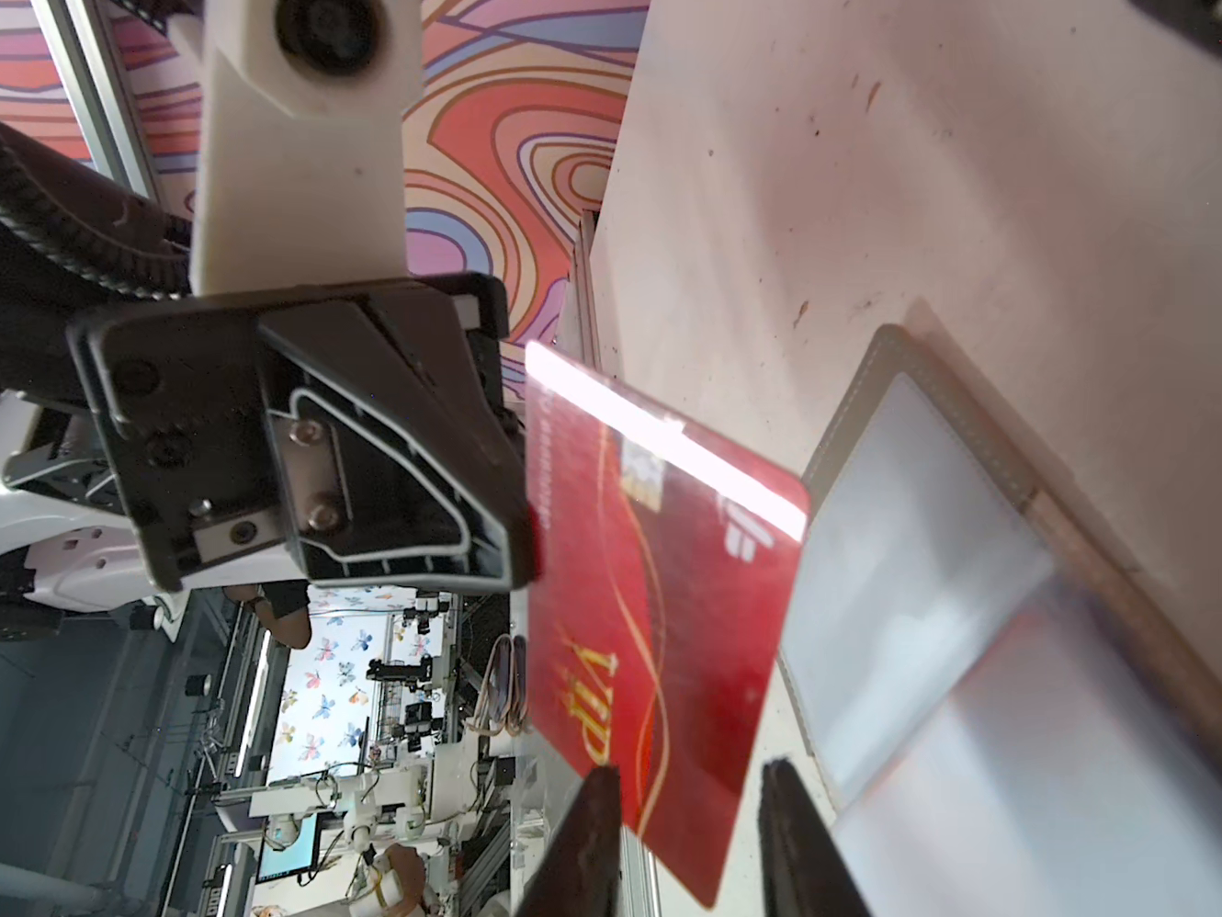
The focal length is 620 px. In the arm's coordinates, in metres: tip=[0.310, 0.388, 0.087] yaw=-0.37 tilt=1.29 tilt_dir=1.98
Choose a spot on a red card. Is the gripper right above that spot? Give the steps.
Red card: at (661, 638)
Spot straight below the gripper: (728, 792)
Gap right in the image ≈ 0.000 m
Gap up in the image ≈ 0.022 m
Image right, in the arm's axes = (cos(yaw), sin(yaw)) = (cos(-0.37), sin(-0.37)) = (0.932, -0.362)
Image up, in the arm's axes = (-sin(yaw), cos(yaw)) = (0.362, 0.932)
Move = gap right * image right + gap up * image up = 0.000 * (0.932, -0.362) + 0.022 * (0.362, 0.932) = (0.008, 0.021) m
Target = tip + move = (0.310, 0.388) + (0.008, 0.021) = (0.318, 0.409) m
Distance to move = sqrt(0.008^2 + 0.021^2) = 0.022 m
Lined up (within 0.02 m)? 0.022 >= 0.02, so no
